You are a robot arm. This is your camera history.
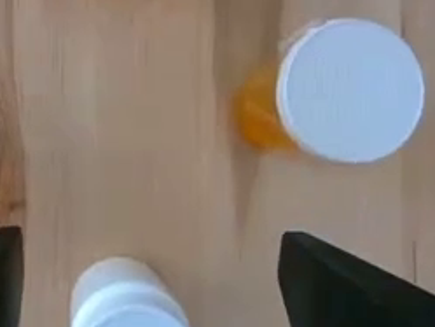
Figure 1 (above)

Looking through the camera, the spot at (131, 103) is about 233 mm away.
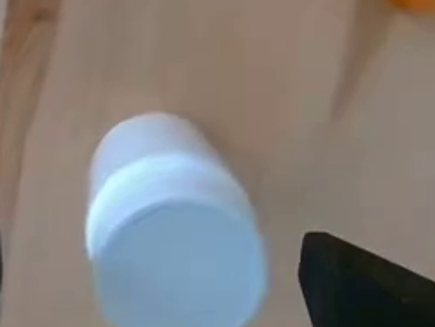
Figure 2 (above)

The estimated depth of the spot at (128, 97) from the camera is 172 mm.
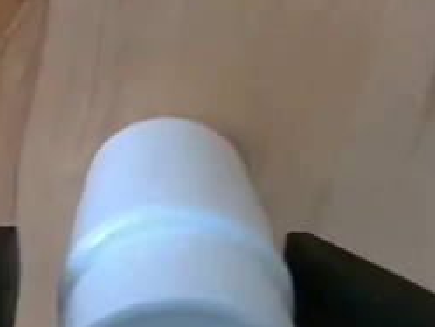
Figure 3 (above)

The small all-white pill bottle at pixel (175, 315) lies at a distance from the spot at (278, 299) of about 18 mm.
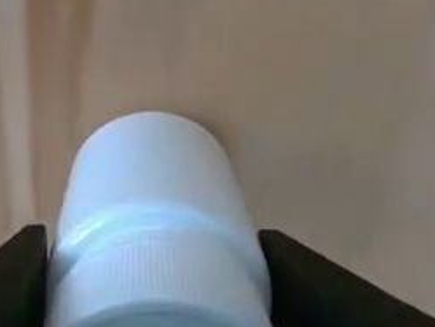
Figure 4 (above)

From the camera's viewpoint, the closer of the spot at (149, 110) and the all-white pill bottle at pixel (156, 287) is the all-white pill bottle at pixel (156, 287).
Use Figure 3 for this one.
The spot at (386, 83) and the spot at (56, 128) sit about 77 mm from each other.
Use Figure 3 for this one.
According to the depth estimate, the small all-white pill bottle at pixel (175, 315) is 70 mm from the camera.
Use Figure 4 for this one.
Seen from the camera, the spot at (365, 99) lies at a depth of 138 mm.
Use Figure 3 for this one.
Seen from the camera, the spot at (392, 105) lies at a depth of 140 mm.
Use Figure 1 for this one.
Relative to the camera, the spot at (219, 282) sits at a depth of 242 mm.
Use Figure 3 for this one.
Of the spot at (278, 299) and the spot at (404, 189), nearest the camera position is the spot at (278, 299).
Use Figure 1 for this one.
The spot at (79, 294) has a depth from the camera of 205 mm.
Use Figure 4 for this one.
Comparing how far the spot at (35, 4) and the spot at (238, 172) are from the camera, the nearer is the spot at (35, 4).
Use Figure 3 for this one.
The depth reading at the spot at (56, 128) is 132 mm.
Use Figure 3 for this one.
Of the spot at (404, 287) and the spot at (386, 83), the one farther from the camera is the spot at (386, 83).
